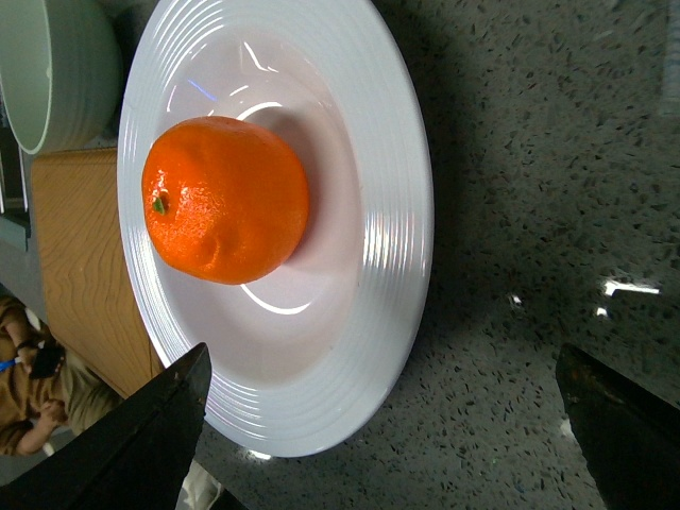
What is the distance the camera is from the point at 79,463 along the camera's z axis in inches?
2.49

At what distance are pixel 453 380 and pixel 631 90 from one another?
0.112 meters

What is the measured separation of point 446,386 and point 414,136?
0.099 m

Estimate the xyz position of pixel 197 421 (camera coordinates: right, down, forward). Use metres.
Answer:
(-0.031, 0.035, 0.092)

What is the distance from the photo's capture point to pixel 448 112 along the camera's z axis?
0.495 feet

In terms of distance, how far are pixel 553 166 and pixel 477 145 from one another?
1.03 inches

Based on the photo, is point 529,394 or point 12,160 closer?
point 529,394

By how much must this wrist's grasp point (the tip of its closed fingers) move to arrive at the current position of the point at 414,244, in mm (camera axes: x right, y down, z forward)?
(14, -27, 26)

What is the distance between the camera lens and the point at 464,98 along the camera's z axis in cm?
14.6

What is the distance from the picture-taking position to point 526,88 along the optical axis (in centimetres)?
13.2

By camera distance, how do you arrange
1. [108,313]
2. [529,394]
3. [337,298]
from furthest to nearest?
[108,313]
[337,298]
[529,394]

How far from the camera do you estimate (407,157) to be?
0.125m

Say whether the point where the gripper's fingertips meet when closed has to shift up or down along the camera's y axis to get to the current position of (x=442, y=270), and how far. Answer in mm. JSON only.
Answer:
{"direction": "up", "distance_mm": 19}

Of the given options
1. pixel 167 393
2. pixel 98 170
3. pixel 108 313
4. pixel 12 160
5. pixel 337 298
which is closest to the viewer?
pixel 167 393

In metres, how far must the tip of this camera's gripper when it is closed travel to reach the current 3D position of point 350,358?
0.055

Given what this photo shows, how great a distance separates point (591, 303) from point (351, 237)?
3.55 inches

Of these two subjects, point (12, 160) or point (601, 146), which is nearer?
point (601, 146)

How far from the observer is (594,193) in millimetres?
123

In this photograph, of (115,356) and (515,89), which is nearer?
(515,89)

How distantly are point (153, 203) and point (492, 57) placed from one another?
0.136 m

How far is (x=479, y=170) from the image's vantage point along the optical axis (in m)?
0.146

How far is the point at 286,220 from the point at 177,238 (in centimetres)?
4.3

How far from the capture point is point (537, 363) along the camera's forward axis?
141mm

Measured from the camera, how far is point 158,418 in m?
0.076

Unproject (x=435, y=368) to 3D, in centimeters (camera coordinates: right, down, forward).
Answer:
(3.8, 4.3, 16.9)

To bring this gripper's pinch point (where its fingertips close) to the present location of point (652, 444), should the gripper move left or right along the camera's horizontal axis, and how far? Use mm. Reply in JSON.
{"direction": "right", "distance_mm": 47}

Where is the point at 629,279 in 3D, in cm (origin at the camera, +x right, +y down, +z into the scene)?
(8.3, 0.6, 12.1)
